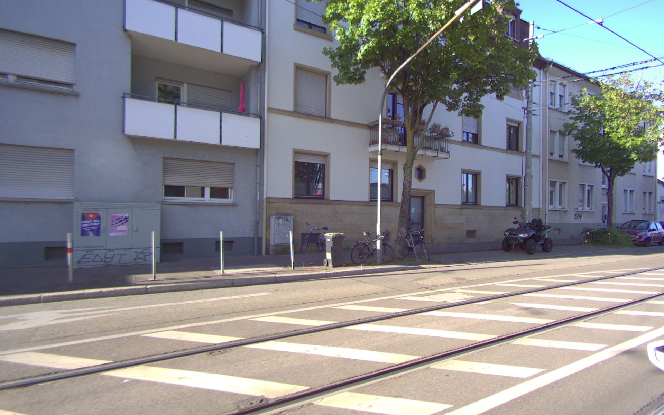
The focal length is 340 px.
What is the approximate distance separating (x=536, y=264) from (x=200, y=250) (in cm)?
1054

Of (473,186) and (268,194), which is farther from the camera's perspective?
(473,186)

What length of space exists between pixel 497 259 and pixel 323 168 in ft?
23.2

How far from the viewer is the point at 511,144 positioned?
20.3 meters

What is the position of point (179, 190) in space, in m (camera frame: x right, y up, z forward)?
(-4.90, 0.60, 10.75)

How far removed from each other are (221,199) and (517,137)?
17.3m

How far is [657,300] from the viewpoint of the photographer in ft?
19.8

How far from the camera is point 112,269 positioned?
8.22 m

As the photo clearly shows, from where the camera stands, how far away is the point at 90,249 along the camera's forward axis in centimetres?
901

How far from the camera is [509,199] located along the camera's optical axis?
66.8 feet

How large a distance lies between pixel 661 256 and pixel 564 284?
8.88 meters

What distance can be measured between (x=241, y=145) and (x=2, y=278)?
267 inches

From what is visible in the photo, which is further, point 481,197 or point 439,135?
point 481,197

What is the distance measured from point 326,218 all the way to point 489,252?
6.75 meters

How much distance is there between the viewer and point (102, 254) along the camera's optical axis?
9.12 m

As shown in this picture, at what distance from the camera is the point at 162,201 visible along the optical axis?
34.0 ft

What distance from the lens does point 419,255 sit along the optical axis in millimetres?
11929

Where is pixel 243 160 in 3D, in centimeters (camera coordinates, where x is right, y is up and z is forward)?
(-309, 163, 1160)

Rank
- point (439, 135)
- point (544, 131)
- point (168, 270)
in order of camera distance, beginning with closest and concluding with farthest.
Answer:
point (168, 270) < point (439, 135) < point (544, 131)

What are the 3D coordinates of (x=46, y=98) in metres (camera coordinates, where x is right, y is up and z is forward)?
(-7.62, 2.84, 9.00)

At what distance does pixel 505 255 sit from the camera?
1312 cm

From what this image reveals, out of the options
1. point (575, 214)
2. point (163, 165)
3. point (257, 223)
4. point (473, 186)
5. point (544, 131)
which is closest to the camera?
point (163, 165)

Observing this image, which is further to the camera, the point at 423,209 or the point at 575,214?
the point at 575,214
